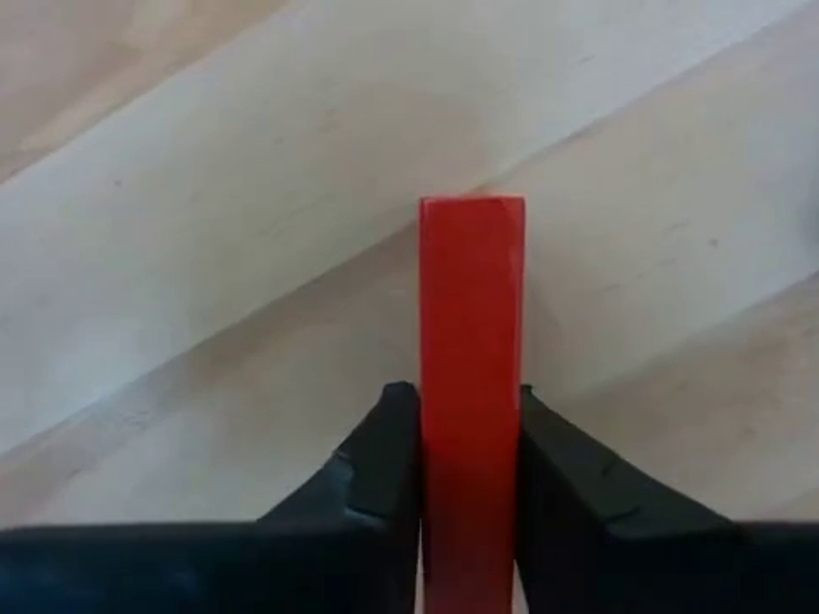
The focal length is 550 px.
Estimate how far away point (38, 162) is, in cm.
10.1
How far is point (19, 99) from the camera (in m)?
0.099
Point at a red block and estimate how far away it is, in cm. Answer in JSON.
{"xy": [470, 292], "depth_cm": 7.8}
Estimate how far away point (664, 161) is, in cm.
10.2
